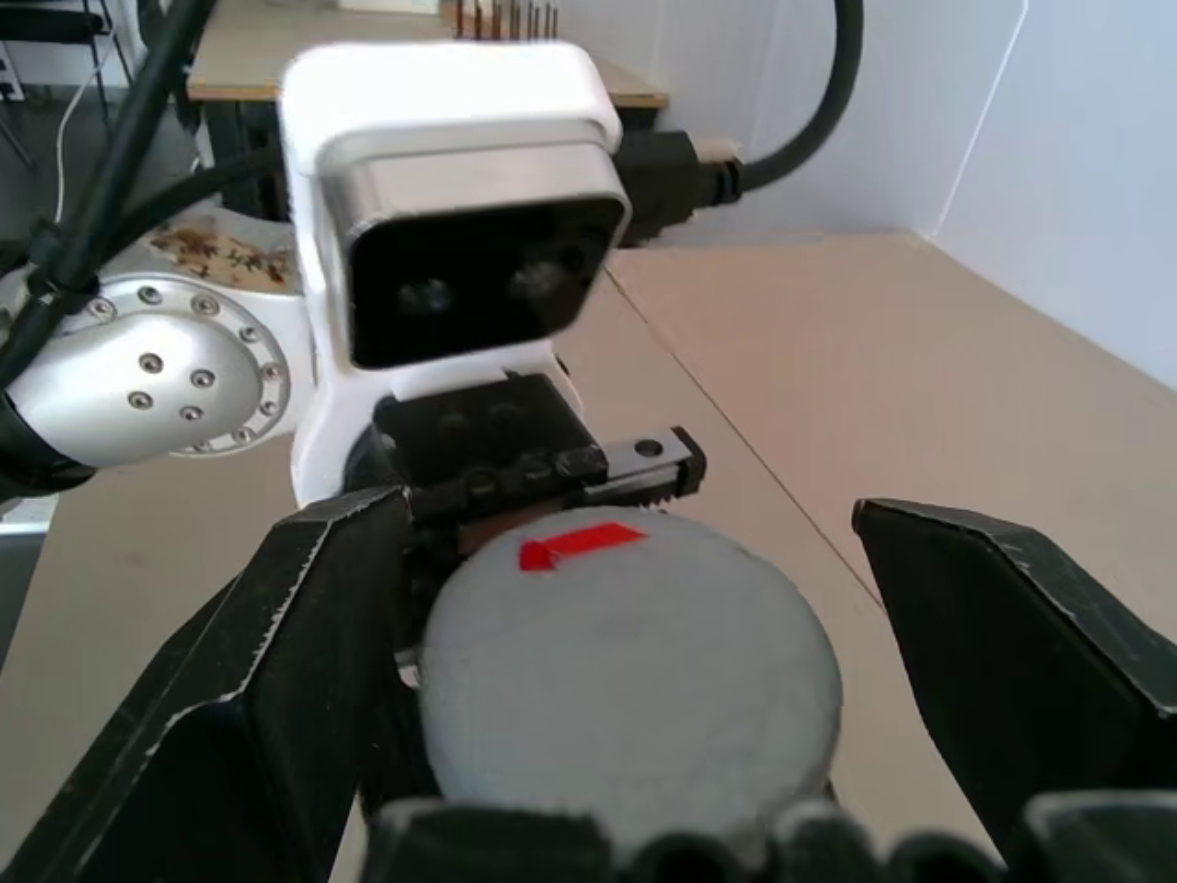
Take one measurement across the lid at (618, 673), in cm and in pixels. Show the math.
True size ≈ 5.0 cm
Opposite edges: (428, 618), (838, 738)
Size in the image = sqrt((838 - 428)^2 + (738 - 618)^2) = 427 px
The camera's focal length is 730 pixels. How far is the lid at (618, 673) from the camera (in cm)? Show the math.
Depth = focal length * true size / size in the image = 730 * 5.0 / 427 = 8.5 cm
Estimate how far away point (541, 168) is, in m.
0.099
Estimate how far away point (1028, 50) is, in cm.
71.3
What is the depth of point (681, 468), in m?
0.145
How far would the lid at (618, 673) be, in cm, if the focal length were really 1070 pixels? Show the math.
Depth = focal length * true size / size in the image = 1070 * 5.0 / 427 = 12.5 cm
